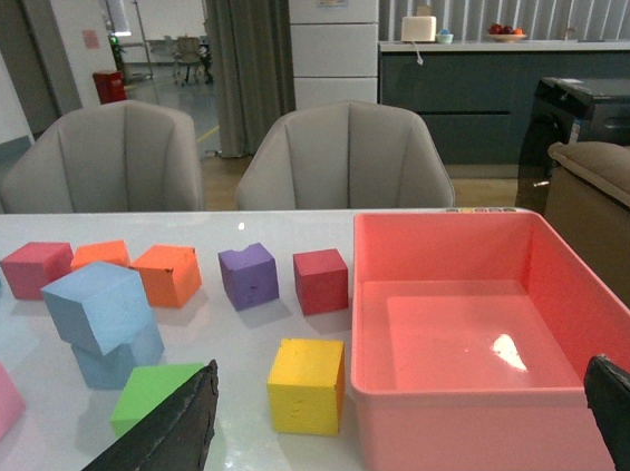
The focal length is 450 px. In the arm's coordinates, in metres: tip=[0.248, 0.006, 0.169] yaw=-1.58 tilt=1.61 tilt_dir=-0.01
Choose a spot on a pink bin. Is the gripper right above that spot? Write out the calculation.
Pink bin: at (514, 418)
Spot straight below the gripper: below the picture
Offset right in the picture ≈ 0.108 m
Offset up in the picture ≈ 0.157 m
Picture right, in the arm's axes = (cos(yaw), sin(yaw)) = (cos(-1.58), sin(-1.58)) = (-0.009, -1.000)
Picture up, in the arm's axes = (-sin(yaw), cos(yaw)) = (1.000, -0.009)
Move = offset right × picture right + offset up × picture up = 0.108 × (-0.009, -1.000) + 0.157 × (1.000, -0.009) = (0.156, -0.109) m
Goal = tip + move = (0.248, 0.006) + (0.156, -0.109) = (0.404, -0.103) m
Distance to move = √(0.156² + (-0.109)²) = 0.190 m
Lined up (within 0.02 m)? 0.190 ≥ 0.02, so no
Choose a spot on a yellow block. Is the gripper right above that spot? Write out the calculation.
Yellow block: at (308, 384)
Spot straight below the gripper: below the picture
Offset right in the picture ≈ -0.047 m
Offset up in the picture ≈ 0.209 m
Picture right, in the arm's axes = (cos(yaw), sin(yaw)) = (cos(-1.58), sin(-1.58)) = (-0.009, -1.000)
Picture up, in the arm's axes = (-sin(yaw), cos(yaw)) = (1.000, -0.009)
Move = offset right × picture right + offset up × picture up = -0.047 × (-0.009, -1.000) + 0.209 × (1.000, -0.009) = (0.209, 0.045) m
Goal = tip + move = (0.248, 0.006) + (0.209, 0.045) = (0.457, 0.051) m
Distance to move = √(0.209² + 0.045²) = 0.214 m
Lined up (within 0.02 m)? 0.214 ≥ 0.02, so no
